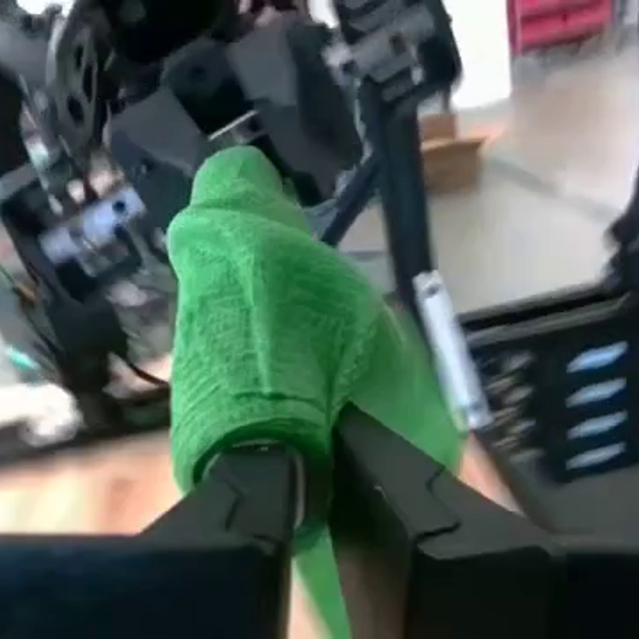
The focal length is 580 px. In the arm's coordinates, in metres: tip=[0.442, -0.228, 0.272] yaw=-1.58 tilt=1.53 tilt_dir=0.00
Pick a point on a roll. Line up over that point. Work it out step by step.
Roll: at (263, 329)
Where the gripper would land: (310, 424)
Offset right in the image ≈ -0.004 m
Offset up in the image ≈ -0.003 m
Image right, in the arm's axes = (cos(yaw), sin(yaw)) = (cos(-1.58), sin(-1.58)) = (-0.009, -1.000)
Image up, in the arm's axes = (-sin(yaw), cos(yaw)) = (1.000, -0.009)
Move = offset right * image right + offset up * image up = -0.004 * (-0.009, -1.000) + (-0.003) * (1.000, -0.009) = (-0.003, 0.004) m
Target = tip + move = (0.442, -0.228) + (-0.003, 0.004) = (0.439, -0.224) m
Distance to move = sqrt((-0.003)^2 + 0.004^2) = 0.005 m
Lined up before the move (within 0.02 m)? 0.005 < 0.02, so yes
